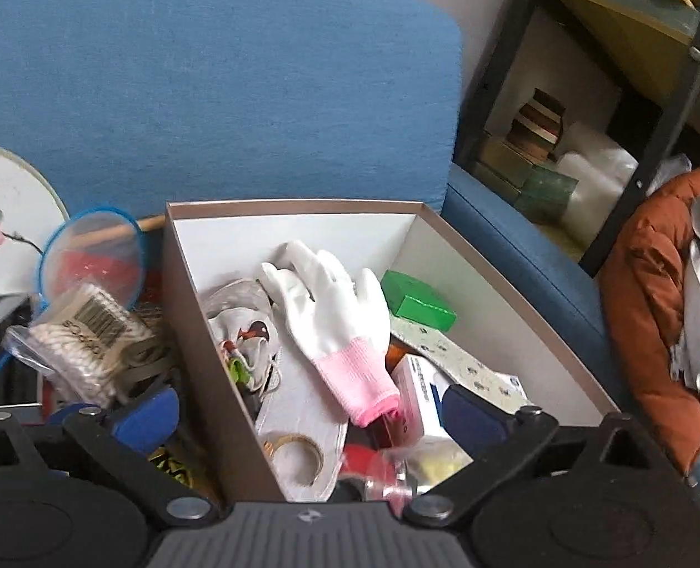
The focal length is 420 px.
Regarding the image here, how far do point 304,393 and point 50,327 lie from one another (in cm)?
17.1

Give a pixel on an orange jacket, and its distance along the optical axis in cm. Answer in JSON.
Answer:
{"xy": [648, 300], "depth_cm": 30.9}

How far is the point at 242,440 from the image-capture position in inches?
7.00

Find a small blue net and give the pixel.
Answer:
(95, 256)

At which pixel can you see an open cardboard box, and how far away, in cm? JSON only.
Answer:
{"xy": [181, 267], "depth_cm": 24.1}

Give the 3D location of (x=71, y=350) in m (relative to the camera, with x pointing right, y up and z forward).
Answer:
(-0.170, -0.041, 0.209)

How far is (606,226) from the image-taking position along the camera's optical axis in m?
0.42

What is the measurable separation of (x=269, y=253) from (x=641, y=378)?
13.97 inches

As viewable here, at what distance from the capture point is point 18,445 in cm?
6.1

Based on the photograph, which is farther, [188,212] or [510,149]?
[510,149]

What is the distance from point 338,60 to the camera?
0.34 m

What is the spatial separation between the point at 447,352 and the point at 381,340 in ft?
0.21

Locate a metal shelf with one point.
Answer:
(637, 50)

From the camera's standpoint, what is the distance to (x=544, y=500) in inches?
2.29

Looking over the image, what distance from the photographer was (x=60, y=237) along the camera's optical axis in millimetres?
254

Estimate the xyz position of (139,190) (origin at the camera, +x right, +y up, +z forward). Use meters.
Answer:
(-0.162, 0.073, 0.284)

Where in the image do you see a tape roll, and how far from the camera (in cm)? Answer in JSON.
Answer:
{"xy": [295, 458], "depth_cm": 23.2}

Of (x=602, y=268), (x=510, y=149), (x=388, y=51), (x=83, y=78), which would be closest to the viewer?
(x=83, y=78)

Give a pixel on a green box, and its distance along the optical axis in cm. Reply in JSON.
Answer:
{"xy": [418, 300], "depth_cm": 36.3}

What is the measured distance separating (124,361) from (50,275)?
0.296 feet

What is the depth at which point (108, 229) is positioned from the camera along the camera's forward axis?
27.5 cm

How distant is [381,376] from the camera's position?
26.3cm
